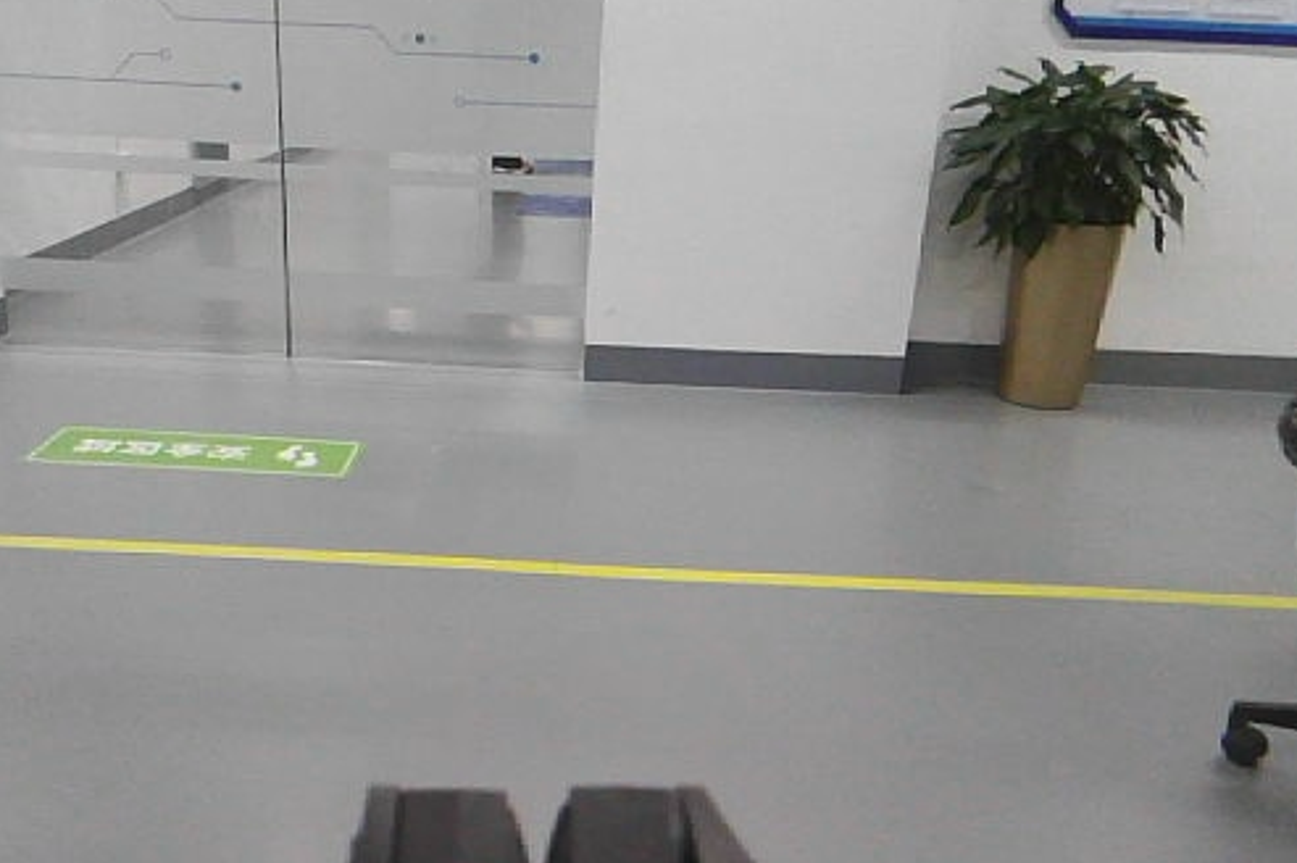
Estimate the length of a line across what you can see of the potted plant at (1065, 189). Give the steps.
Real size ≈ 95.5 cm
Endpoints: (1025, 405), (1089, 63)
Size in the image = √((1089 − 1025)² + (405 − 63)²) = 348 px
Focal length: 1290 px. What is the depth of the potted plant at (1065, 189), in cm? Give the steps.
Depth = focal length × real size ÷ size in the image = 1290 × 95.5 ÷ 348 = 354.0 cm
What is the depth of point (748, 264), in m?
3.827
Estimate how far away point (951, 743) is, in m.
1.998
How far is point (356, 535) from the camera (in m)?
2.706
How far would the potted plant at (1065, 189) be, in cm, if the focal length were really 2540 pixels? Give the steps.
Depth = focal length × real size ÷ size in the image = 2540 × 95.5 ÷ 348 = 697.0 cm
